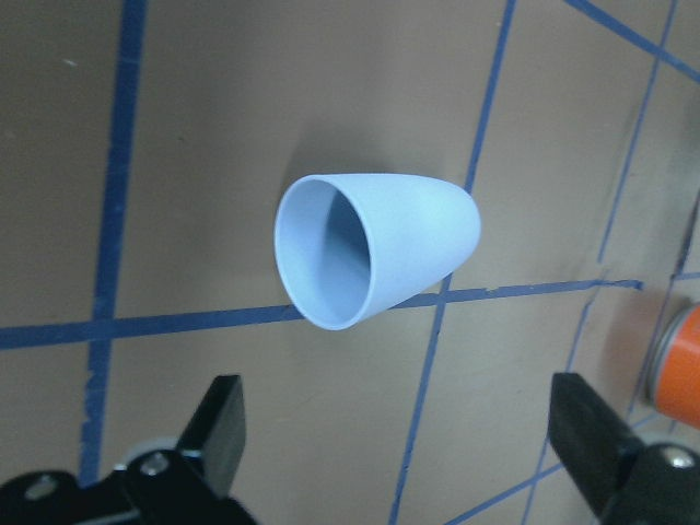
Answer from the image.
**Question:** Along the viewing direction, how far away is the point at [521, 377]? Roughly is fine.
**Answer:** 53cm.

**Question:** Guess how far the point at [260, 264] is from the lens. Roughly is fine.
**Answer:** 26cm.

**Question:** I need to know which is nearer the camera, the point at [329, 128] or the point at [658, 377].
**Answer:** The point at [329, 128].

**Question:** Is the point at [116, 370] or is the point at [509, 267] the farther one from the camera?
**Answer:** The point at [509, 267].

